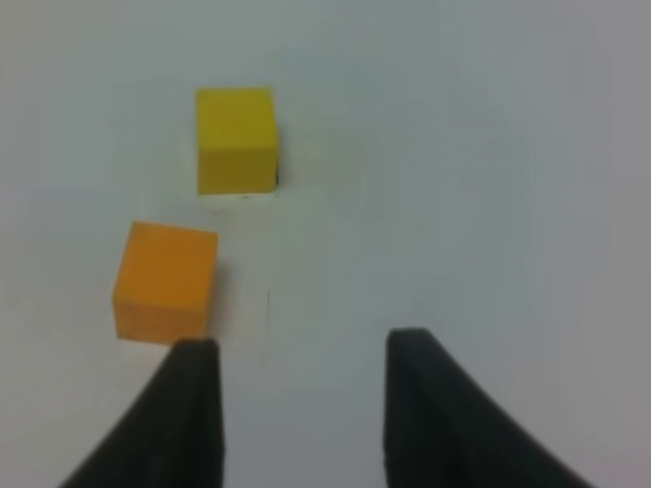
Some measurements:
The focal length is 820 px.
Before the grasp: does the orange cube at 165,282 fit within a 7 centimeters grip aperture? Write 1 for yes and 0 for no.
1
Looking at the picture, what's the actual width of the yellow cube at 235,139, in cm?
4.0
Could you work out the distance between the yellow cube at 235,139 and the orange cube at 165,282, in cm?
8.5
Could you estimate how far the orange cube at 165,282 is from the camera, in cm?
35.4
